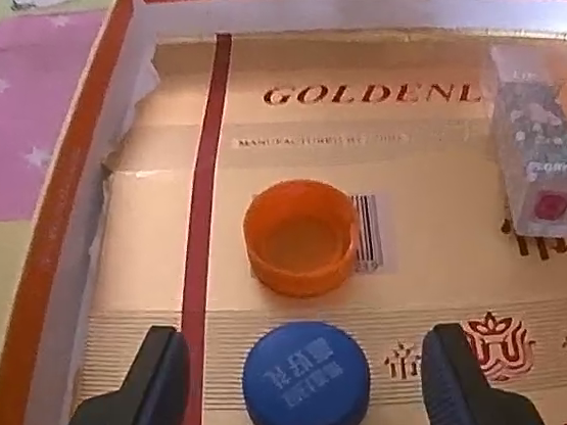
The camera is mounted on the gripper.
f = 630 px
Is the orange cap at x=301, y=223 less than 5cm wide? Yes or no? Yes
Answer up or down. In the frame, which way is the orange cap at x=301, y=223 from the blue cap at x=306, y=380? Up
